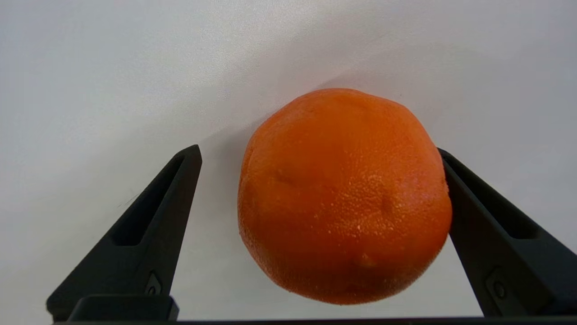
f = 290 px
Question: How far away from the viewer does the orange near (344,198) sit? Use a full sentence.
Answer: Along the camera's viewing axis, the orange near (344,198) is 3.0 inches out.

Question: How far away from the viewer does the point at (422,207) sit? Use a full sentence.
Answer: Along the camera's viewing axis, the point at (422,207) is 3.1 inches out.

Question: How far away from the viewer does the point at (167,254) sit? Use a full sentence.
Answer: Along the camera's viewing axis, the point at (167,254) is 3.4 inches out.

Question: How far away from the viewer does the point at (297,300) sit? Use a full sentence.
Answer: Along the camera's viewing axis, the point at (297,300) is 7.4 inches out.

